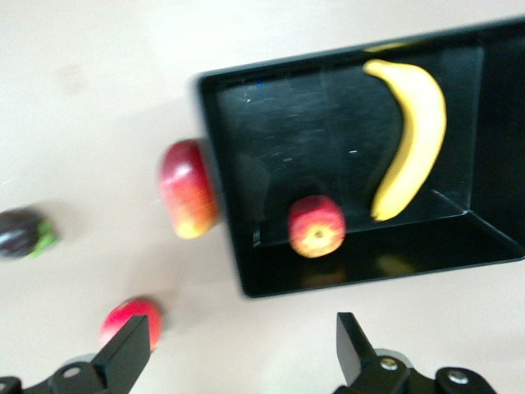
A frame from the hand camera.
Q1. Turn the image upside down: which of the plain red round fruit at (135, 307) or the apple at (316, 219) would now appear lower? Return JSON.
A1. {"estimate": "the apple"}

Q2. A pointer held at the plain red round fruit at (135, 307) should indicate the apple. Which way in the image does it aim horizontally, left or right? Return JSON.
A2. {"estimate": "right"}

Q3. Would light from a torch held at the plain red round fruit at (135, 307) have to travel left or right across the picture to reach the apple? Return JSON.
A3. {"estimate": "right"}

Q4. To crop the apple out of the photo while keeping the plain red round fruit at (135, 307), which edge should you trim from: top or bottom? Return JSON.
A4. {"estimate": "top"}

